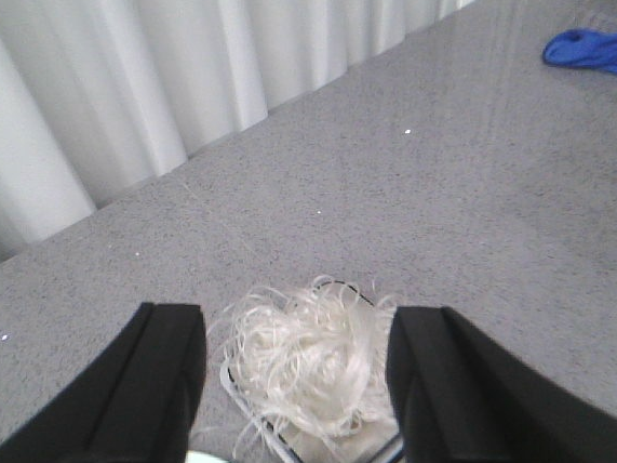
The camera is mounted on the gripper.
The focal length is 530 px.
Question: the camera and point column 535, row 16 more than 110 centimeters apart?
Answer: No.

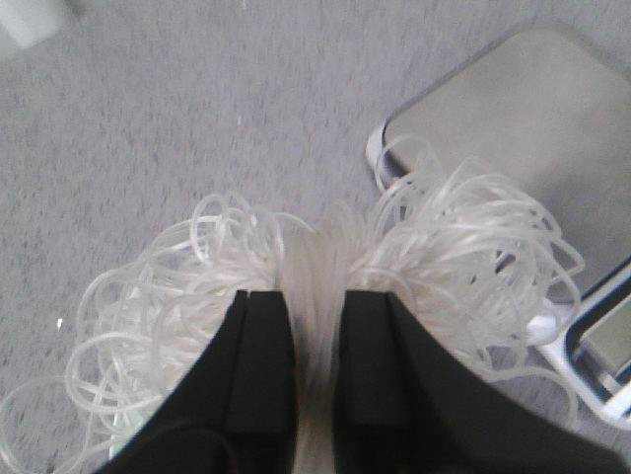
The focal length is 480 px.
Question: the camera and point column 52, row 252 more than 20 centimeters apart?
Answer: Yes.

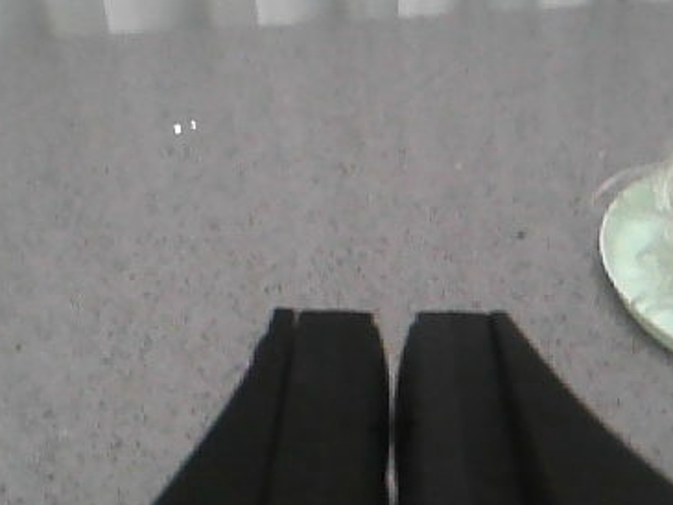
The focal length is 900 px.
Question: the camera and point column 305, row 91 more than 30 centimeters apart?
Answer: Yes.

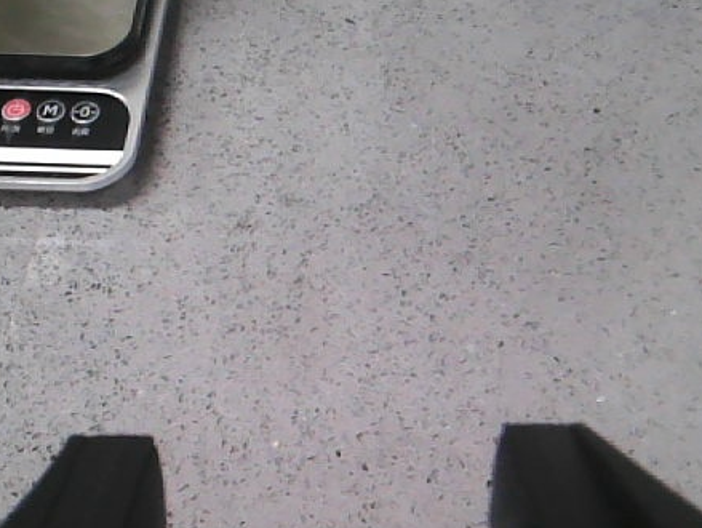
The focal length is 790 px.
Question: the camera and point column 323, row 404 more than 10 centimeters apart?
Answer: Yes.

